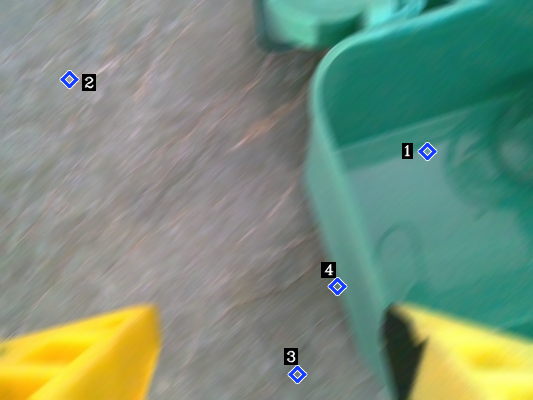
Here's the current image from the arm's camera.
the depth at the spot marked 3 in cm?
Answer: 21.2
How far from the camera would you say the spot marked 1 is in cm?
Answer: 22.2
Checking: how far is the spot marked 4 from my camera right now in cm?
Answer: 21.6
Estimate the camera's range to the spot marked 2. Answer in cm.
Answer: 24.8
